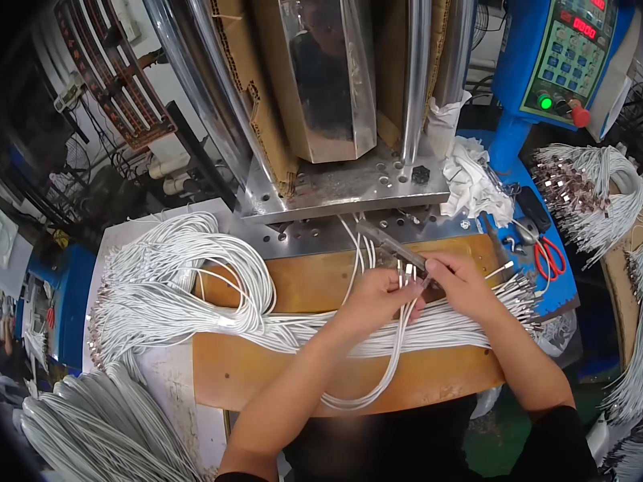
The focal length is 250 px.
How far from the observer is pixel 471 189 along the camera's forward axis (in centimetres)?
38.8

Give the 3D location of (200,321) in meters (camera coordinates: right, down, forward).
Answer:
(-0.194, 0.126, 0.345)

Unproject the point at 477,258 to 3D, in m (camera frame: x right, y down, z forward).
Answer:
(0.261, 0.029, 0.356)

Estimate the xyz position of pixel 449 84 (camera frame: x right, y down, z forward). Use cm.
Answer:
(17.1, -21.9, 25.7)

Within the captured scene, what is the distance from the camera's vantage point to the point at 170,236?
1.548 feet

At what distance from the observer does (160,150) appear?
1006 millimetres

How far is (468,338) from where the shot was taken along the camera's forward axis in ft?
0.957

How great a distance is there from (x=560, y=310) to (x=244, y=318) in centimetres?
54.0

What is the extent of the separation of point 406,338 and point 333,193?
222 mm

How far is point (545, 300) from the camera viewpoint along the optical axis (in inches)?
10.95

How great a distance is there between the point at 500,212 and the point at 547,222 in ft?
0.402

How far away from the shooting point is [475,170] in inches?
15.10

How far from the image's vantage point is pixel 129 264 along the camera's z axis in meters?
0.475

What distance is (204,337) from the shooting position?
14.83 inches

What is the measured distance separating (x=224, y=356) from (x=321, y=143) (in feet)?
1.159

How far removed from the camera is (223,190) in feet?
1.448
